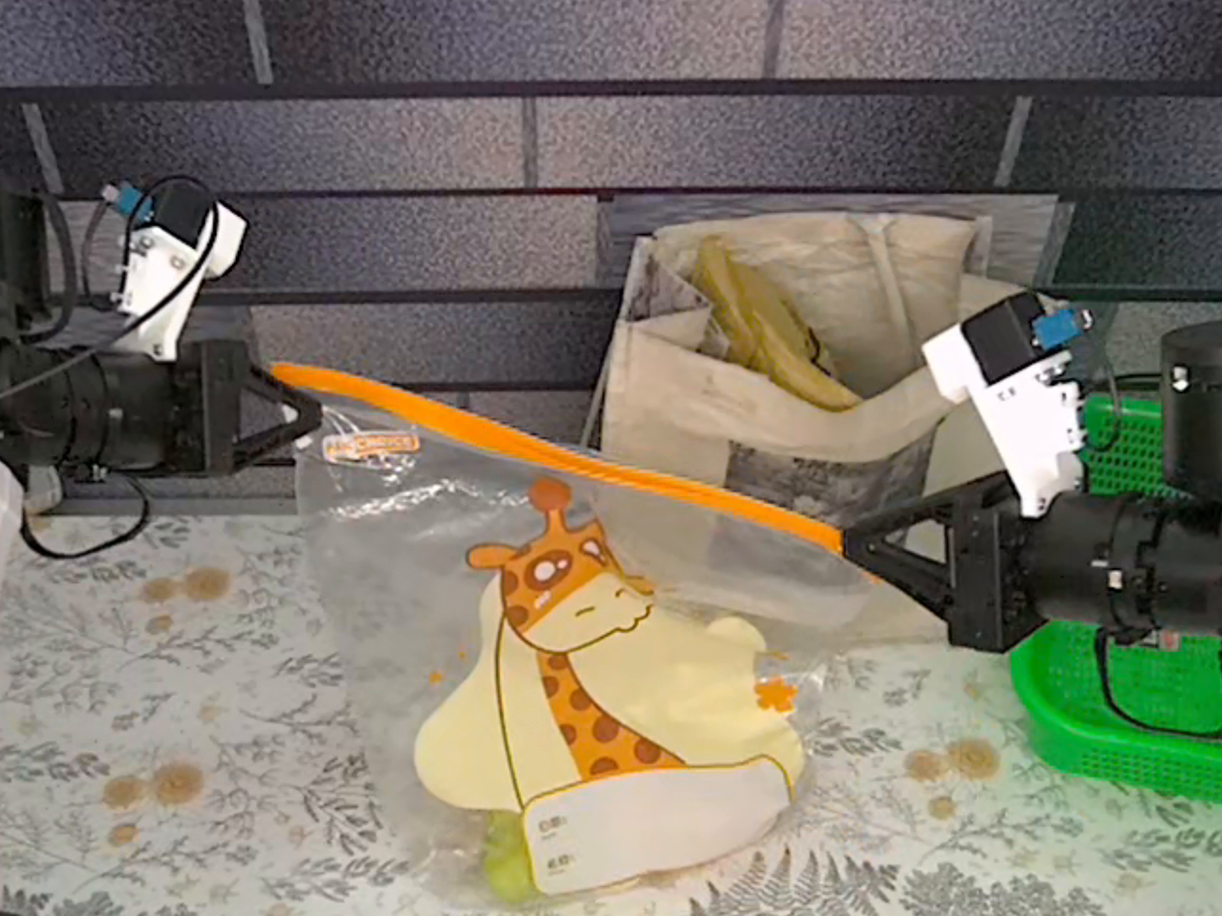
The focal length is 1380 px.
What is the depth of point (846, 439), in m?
0.90
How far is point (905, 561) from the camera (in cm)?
67.4
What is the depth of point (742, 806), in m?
0.94
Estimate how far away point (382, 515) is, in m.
0.80
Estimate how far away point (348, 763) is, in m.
1.07
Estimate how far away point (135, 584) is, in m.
1.18
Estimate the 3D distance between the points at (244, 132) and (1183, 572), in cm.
73.9
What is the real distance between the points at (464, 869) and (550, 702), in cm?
15.7
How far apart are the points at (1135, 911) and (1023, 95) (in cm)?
58.9
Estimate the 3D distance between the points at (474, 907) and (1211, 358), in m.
0.64
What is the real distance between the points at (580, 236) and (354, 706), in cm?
41.0
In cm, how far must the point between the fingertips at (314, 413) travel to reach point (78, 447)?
15.2
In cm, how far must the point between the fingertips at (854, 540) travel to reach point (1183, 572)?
16.9
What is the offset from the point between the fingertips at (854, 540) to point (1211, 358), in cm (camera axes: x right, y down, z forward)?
10.0, -5.7, -16.7
